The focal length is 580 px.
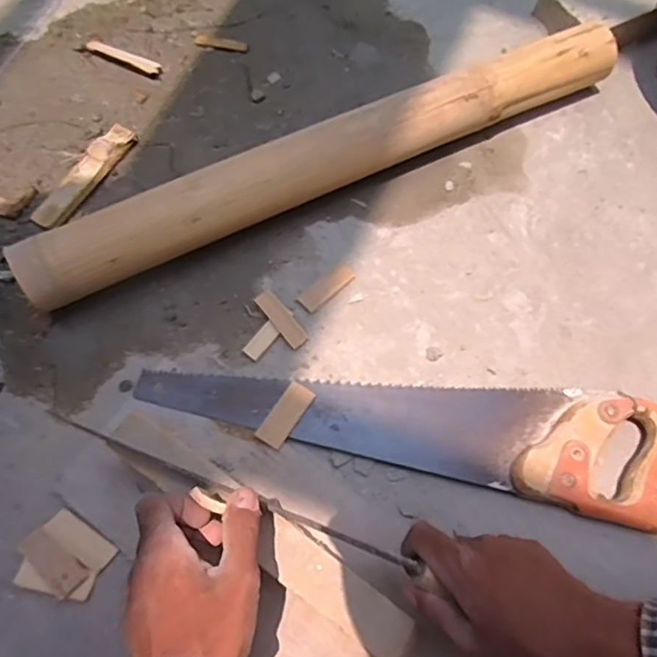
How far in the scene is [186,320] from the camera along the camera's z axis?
0.571m

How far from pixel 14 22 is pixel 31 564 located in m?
0.628

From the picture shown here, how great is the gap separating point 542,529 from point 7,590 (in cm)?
45.0

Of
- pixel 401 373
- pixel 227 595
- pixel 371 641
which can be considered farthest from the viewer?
pixel 401 373

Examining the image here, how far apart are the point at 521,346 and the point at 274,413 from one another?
9.93 inches

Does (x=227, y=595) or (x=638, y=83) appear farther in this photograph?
(x=638, y=83)

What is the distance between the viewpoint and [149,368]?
543mm

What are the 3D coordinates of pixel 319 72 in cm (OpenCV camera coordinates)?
(-1.1, -30.9, 70.2)

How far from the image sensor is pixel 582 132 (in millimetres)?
678

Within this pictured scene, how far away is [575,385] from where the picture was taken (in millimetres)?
565

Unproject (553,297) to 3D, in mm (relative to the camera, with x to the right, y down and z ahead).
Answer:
(230, -32, 599)

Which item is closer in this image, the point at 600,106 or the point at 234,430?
the point at 234,430

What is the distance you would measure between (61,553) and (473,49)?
28.00 inches

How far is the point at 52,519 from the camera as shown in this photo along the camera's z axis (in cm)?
47.8

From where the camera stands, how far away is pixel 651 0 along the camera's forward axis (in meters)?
0.688

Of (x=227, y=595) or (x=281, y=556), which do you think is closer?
(x=227, y=595)

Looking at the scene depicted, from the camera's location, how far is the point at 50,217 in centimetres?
59.4

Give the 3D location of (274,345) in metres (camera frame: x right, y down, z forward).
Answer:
(-0.053, 0.016, 0.557)

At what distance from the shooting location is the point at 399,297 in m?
0.585

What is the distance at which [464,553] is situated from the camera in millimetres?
381

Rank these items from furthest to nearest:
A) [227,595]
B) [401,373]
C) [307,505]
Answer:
[401,373] > [307,505] > [227,595]

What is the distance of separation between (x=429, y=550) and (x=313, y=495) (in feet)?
0.452

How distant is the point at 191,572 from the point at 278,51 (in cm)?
61.0
